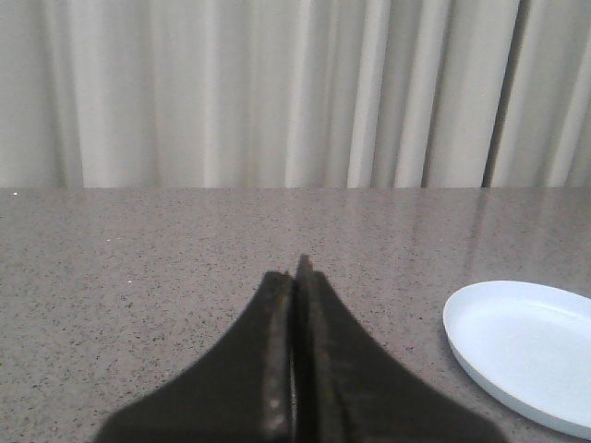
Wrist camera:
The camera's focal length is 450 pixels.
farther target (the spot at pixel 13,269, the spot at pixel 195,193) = The spot at pixel 195,193.
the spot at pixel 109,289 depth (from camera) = 18 inches.
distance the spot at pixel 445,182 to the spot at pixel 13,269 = 26 inches.
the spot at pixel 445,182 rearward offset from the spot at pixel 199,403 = 30 inches.
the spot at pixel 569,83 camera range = 30 inches.
